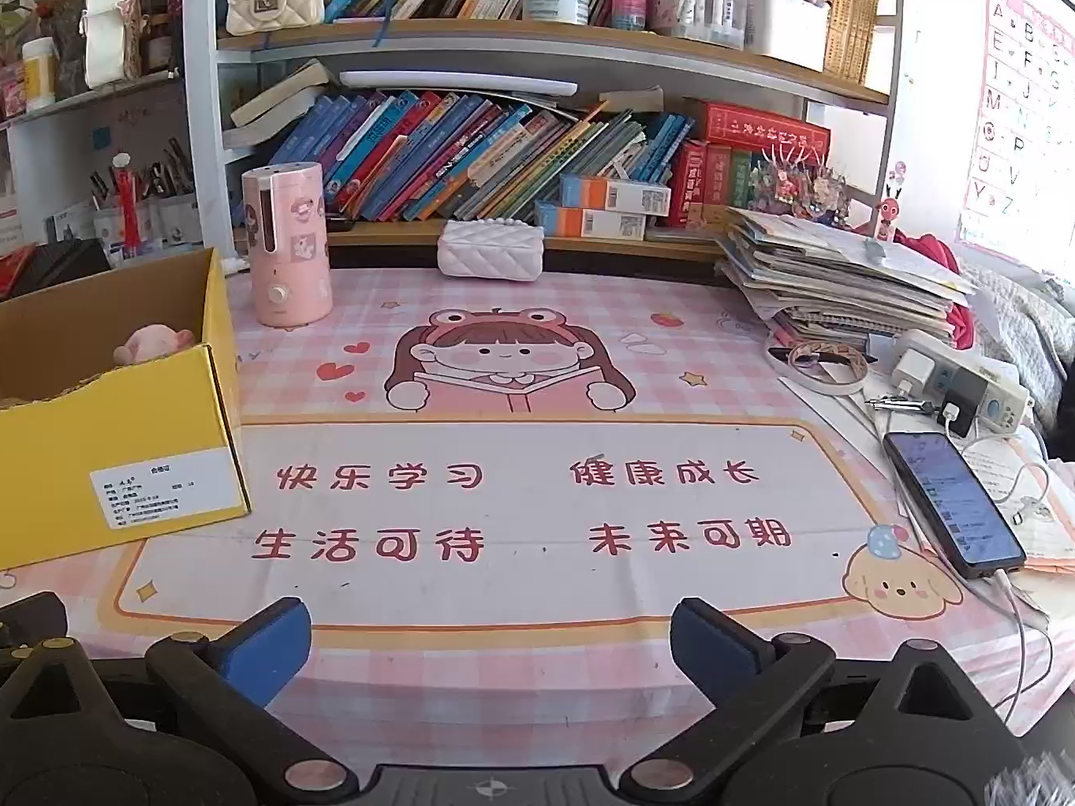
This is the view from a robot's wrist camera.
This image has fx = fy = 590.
Prompt: Give the depth of the white quilted pouch relative to the camera. Answer in a sentence.
Response: Its depth is about 64.9 cm.

Prompt: Give me the depth of the printed mat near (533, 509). Tell me briefly.
Response: Approximately 36.1 cm.

Prompt: Actual length of the white quilted pouch, please. Tell me briefly.
Response: 12.2 cm, roughly.

Prompt: What depth would a depth sensor at the camera report for the phone? Tell me briefly.
Response: 34.5 cm.

